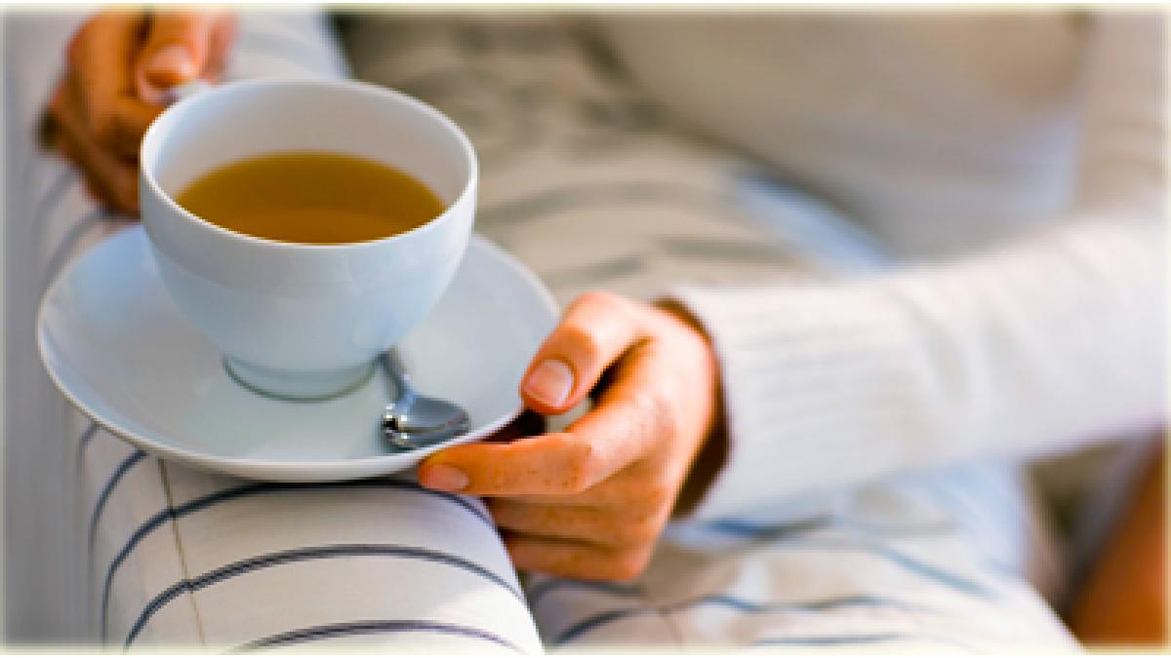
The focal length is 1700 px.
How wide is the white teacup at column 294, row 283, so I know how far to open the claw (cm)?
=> approx. 10.0 centimetres
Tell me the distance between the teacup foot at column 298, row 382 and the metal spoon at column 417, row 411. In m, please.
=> approx. 0.038 metres
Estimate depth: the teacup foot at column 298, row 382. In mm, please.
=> approx. 519 millimetres
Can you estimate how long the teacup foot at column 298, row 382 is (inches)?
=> approx. 1.7 inches
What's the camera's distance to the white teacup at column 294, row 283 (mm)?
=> approx. 478 millimetres
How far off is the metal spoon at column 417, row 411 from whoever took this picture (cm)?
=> approx. 51.8 centimetres
